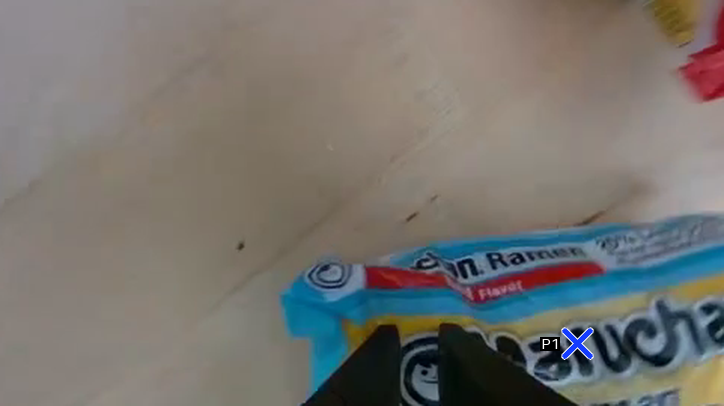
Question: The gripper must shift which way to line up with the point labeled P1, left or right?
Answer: right

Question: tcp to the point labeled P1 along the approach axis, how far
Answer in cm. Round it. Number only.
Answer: 1

